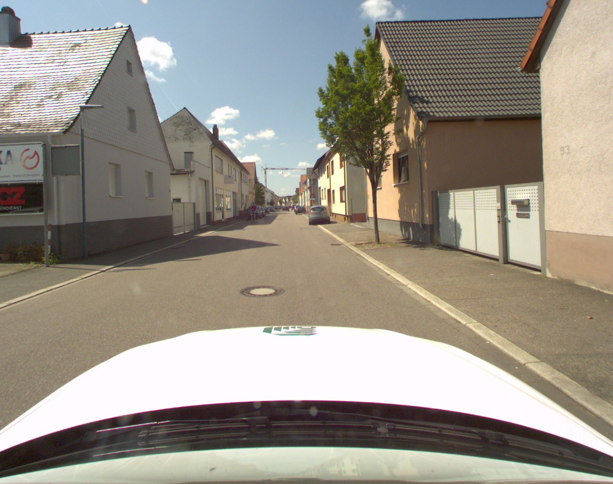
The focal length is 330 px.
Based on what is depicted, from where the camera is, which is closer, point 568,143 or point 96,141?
point 568,143

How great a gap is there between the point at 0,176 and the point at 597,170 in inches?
562

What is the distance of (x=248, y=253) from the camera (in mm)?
10472

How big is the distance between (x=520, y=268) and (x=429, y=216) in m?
4.14

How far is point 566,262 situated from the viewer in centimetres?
604

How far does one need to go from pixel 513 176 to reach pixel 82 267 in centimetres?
1351

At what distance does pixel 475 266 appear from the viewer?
766 cm

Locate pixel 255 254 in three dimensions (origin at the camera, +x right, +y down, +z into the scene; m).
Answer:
(-1.67, 0.37, 10.36)

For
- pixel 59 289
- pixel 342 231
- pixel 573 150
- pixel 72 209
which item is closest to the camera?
pixel 573 150

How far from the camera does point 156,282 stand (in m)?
6.73

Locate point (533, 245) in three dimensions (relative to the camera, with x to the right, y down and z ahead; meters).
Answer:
(4.53, 0.04, 6.94)

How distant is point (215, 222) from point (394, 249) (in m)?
20.8

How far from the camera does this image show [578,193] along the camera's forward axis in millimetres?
5658

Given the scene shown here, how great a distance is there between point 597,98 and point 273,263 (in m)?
7.03

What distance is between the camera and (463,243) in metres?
9.51

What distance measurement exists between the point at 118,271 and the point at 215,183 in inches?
831

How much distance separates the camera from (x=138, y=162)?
1385 centimetres

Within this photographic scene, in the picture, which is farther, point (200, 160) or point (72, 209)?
point (200, 160)

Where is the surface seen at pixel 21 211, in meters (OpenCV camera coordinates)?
(-8.68, -0.90, 9.30)

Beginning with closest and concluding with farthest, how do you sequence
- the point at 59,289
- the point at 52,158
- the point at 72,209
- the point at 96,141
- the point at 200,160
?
the point at 59,289 < the point at 52,158 < the point at 72,209 < the point at 96,141 < the point at 200,160

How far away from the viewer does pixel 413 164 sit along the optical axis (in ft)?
38.9

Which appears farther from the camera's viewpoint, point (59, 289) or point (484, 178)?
point (484, 178)

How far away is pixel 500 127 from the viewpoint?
1093 cm
